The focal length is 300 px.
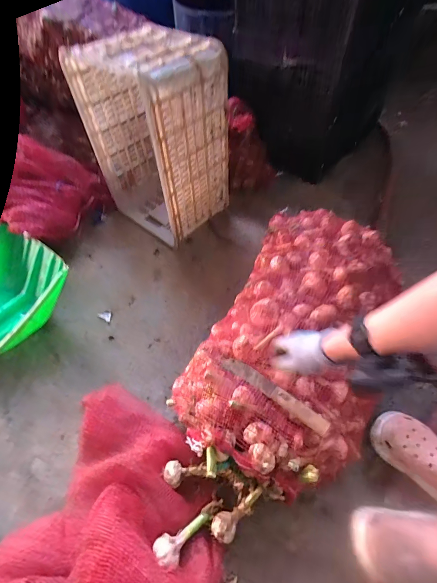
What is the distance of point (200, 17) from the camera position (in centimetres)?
141.8

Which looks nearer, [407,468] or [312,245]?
[407,468]

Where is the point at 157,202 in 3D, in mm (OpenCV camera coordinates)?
(-267, -392, 1306)

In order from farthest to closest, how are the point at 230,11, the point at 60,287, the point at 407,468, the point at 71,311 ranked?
the point at 230,11 > the point at 71,311 > the point at 60,287 > the point at 407,468

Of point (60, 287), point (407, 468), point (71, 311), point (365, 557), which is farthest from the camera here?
point (71, 311)

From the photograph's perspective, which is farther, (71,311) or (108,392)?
(71,311)

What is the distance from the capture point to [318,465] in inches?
23.92

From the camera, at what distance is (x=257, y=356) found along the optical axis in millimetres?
656

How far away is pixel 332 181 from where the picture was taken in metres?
1.34

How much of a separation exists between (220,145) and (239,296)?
0.54 meters

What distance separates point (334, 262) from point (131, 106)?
0.94 meters

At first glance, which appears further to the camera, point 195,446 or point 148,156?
point 148,156

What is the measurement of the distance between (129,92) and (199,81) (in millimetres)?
359

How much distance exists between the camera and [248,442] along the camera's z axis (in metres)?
0.59

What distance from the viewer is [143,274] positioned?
1.08 metres

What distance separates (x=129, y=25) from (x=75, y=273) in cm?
115.1

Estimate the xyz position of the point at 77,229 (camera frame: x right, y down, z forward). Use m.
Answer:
(-0.547, -0.240, 1.147)

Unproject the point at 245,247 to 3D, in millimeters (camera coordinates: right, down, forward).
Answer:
(97, -160, 1076)

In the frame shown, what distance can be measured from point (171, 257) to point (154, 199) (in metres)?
0.39

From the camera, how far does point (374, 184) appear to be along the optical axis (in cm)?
142.9

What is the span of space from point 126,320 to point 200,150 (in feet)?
1.96

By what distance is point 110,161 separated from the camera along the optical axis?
1150mm

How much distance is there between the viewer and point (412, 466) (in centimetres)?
63.1
